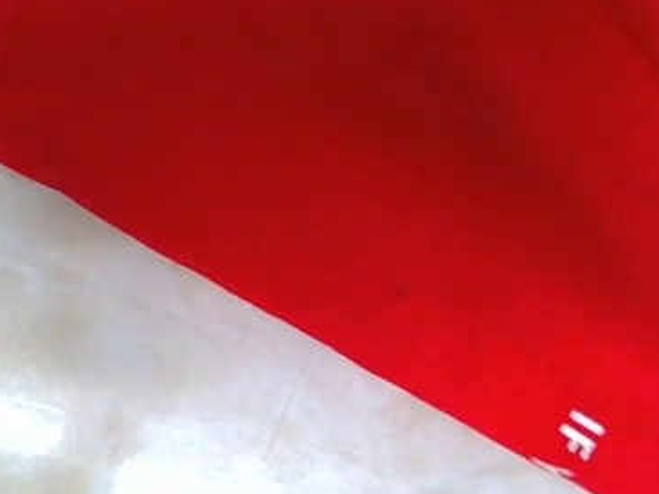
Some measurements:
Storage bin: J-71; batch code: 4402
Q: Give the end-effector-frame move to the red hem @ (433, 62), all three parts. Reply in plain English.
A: Relative to the gripper's fingertips, the red hem @ (433, 62) is positioned 2.4cm to the right, 3.8cm up and 8.0cm forward.
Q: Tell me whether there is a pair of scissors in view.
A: No, there isn't.
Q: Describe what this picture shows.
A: A red, fabric-like item with some white lettering near its edge lies across a shiny, pale marbled surface.
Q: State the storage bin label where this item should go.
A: The item should go in storage bin J-71.
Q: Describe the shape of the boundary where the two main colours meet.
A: It is a nearly straight diagonal line with a slight waviness.
